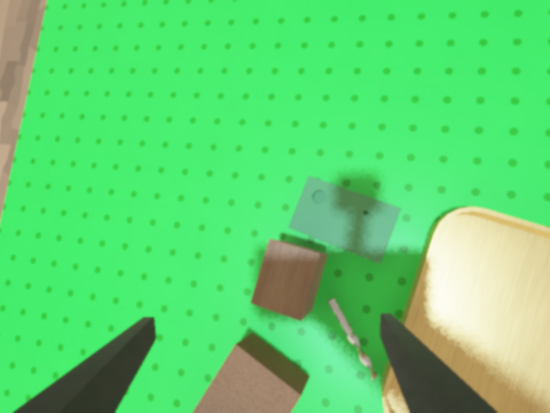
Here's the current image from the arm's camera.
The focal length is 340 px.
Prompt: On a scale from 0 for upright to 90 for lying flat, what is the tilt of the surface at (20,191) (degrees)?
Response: 90

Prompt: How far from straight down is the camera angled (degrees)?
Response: 17

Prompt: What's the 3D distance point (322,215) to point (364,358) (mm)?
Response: 143

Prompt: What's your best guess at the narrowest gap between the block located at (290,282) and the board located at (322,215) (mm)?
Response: 10

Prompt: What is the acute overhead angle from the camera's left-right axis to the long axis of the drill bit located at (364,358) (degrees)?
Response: 61

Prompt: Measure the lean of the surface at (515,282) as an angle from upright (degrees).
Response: 90

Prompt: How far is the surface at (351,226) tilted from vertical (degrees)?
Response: 90

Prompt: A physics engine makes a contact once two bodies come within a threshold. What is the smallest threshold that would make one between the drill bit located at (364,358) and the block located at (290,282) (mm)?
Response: 13

